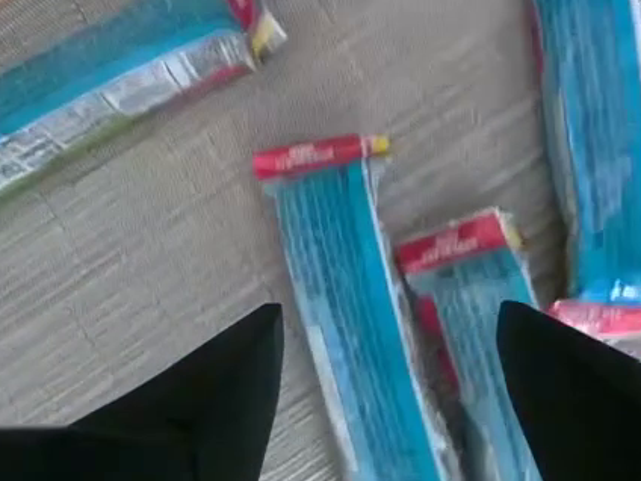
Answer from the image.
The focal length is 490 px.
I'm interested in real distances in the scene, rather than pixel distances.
dist pixel column 34, row 395 to pixel column 626, row 310:
18.4 centimetres
depth of pixel column 628, row 162:
14.4 centimetres
Euclidean distance pixel column 498, row 217 to pixel column 159, row 156:
10.9 centimetres
pixel column 159, row 156 distance from lens:
15.8 centimetres
pixel column 79, row 24 camera depth:
15.8 centimetres
lens-to-pixel column 343, row 14 distance:
16.1 centimetres
true distance pixel column 628, row 162 to pixel column 79, row 24:
17.6 centimetres
